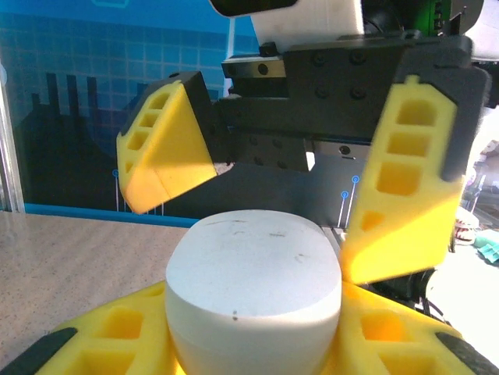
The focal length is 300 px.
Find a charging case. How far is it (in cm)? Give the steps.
Position in the image: (253, 289)
Edges: (166, 292), (341, 292)
Apparent size = 341 - 166 = 175 px
Actual size: about 3.6 cm
Distance = focal length * actual size / apparent size = 300 * 3.6 / 175 = 6.2 cm
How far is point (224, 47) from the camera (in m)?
0.619
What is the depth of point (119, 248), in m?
0.568
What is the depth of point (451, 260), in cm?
63.8
